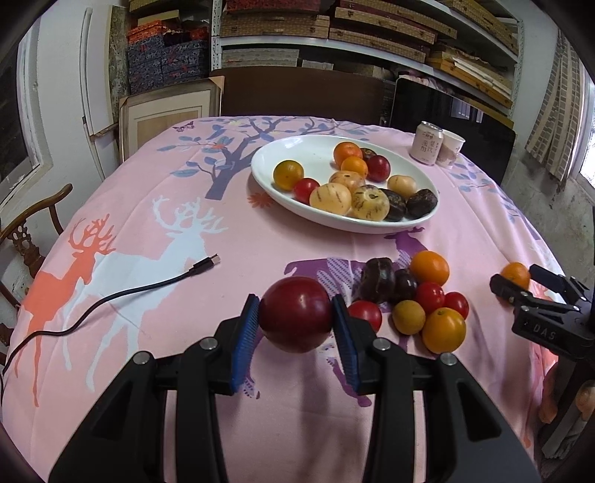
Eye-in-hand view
* **depth of the pink deer-print tablecloth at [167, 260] (meters):** 0.191
* **depth of the round dark-red plum (meters):** 0.101
* **the round dark-red plum breadth (meters):** 0.036
